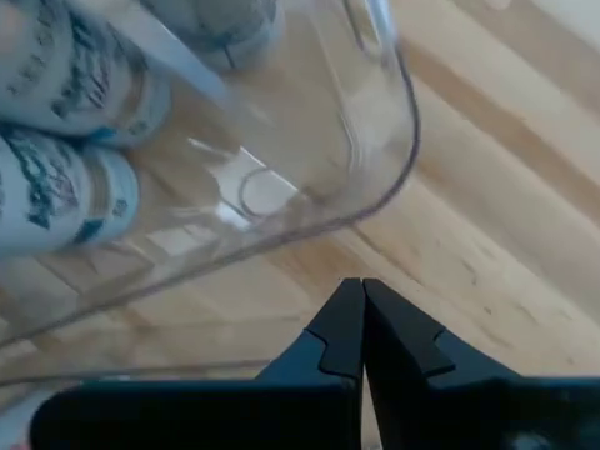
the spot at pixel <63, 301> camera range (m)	0.253
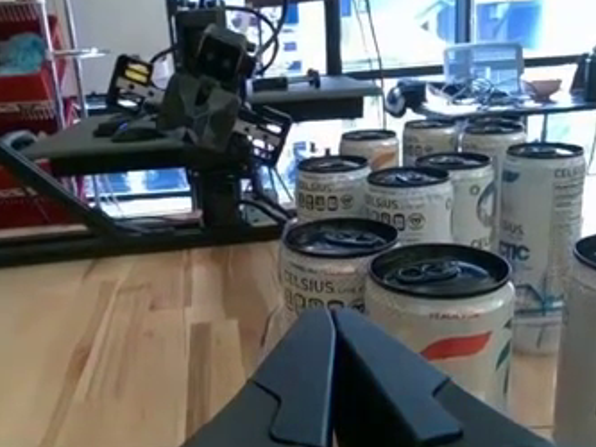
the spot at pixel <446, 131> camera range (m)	0.553
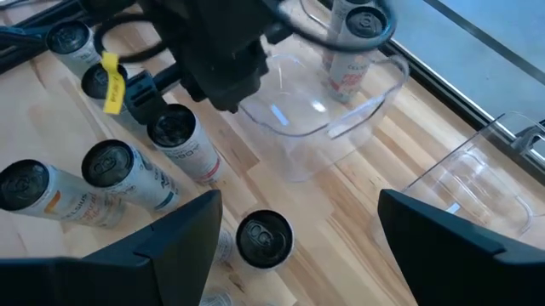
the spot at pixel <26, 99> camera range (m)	0.498
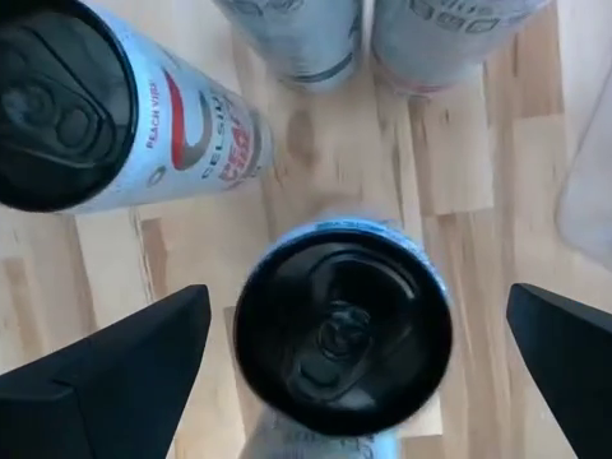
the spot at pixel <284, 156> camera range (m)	0.252
